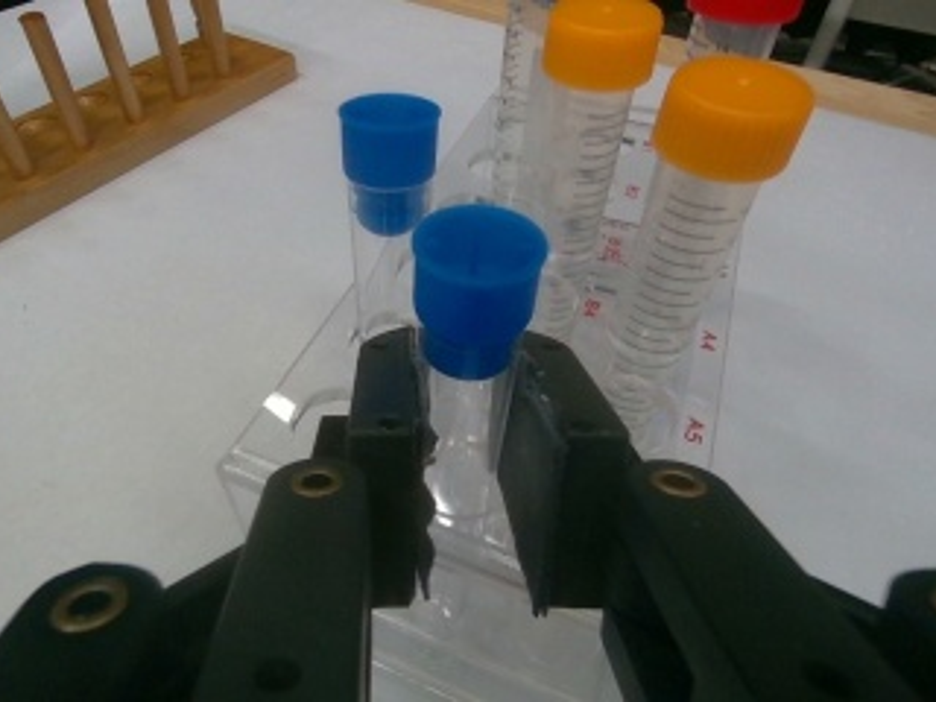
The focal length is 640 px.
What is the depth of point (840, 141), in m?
0.310
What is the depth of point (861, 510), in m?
0.178
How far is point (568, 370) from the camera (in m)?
0.088
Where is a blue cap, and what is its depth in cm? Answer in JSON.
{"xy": [481, 247], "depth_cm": 6.7}
